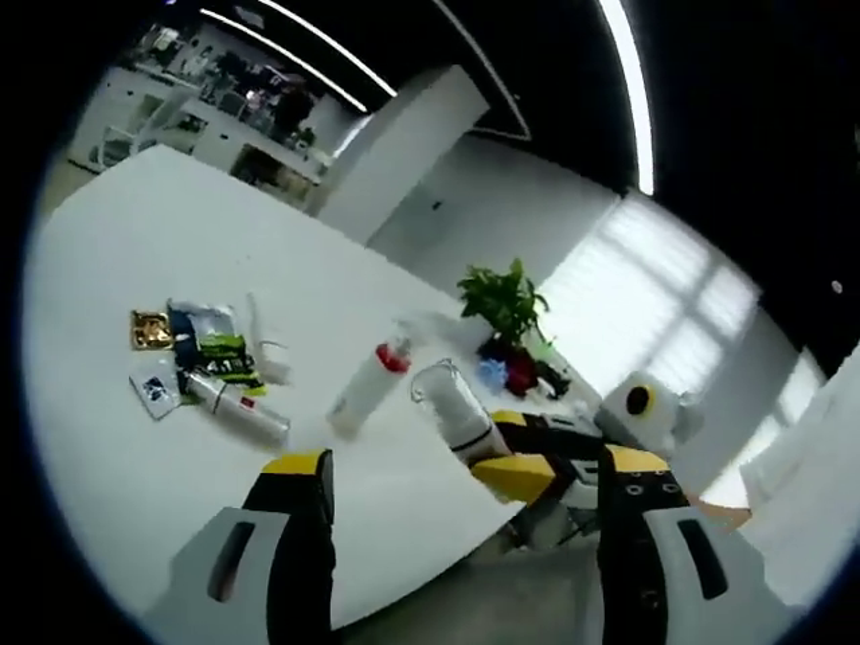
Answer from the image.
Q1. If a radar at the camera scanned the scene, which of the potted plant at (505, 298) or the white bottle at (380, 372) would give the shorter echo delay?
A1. The white bottle

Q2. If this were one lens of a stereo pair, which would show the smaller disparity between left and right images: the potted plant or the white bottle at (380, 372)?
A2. The potted plant

